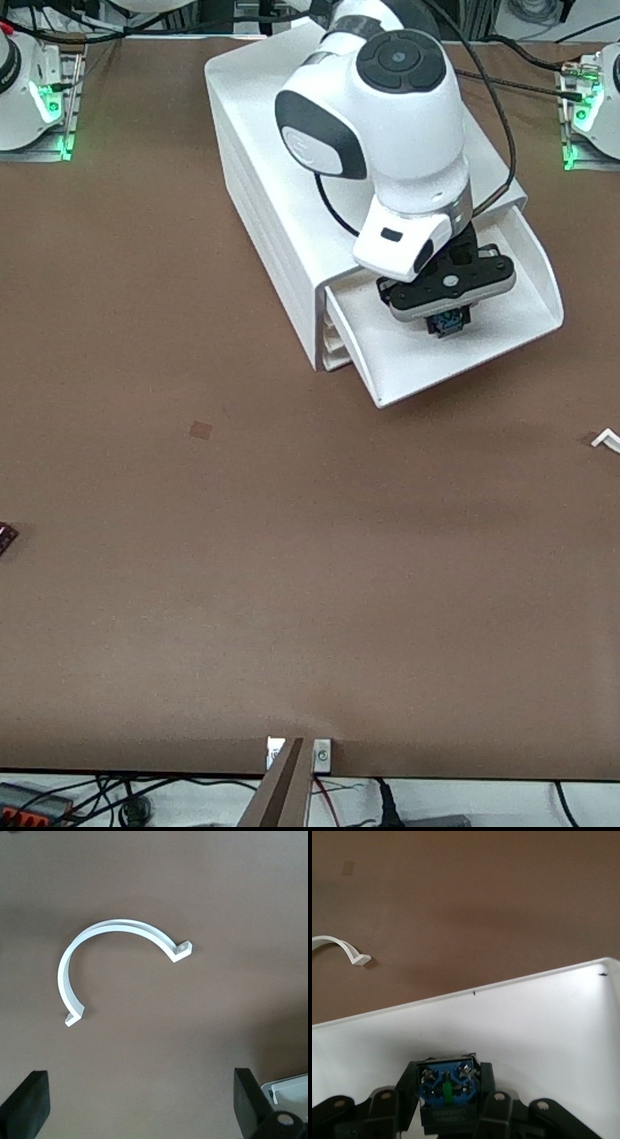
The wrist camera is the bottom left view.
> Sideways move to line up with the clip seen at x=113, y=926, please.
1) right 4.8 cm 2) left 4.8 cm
2)
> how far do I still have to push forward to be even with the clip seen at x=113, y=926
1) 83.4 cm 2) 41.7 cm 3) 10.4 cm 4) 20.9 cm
4)
